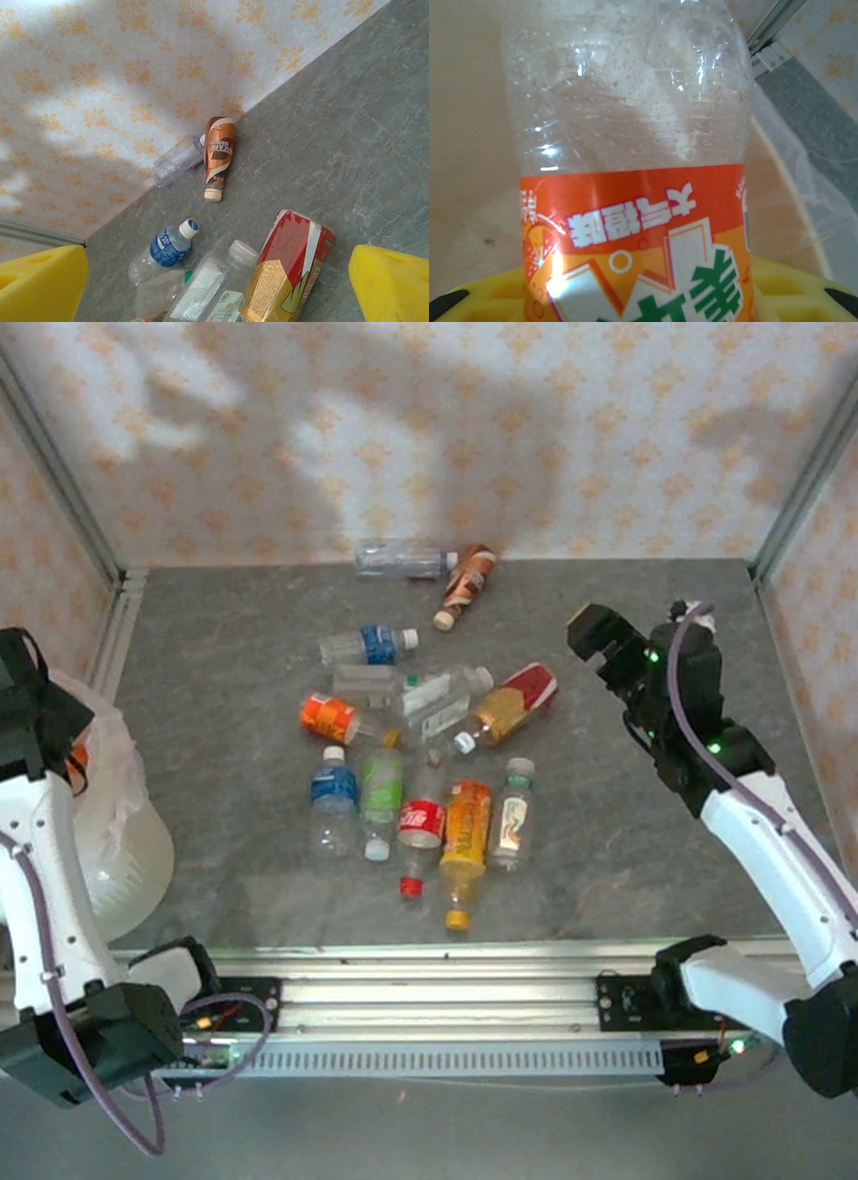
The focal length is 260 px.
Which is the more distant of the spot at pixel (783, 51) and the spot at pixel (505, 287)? Farther: the spot at pixel (783, 51)
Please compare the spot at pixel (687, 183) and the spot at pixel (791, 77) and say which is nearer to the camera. It's the spot at pixel (687, 183).
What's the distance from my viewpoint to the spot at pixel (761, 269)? The camera is 0.072 meters from the spot at pixel (761, 269).
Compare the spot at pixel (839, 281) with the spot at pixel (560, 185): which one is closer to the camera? The spot at pixel (560, 185) is closer.
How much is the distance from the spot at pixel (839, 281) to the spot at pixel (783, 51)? 0.427 meters or so.
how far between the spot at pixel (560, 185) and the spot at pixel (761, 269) They're about 0.062 meters apart.
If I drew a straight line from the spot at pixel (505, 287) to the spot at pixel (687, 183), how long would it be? I'd say 0.061 meters.
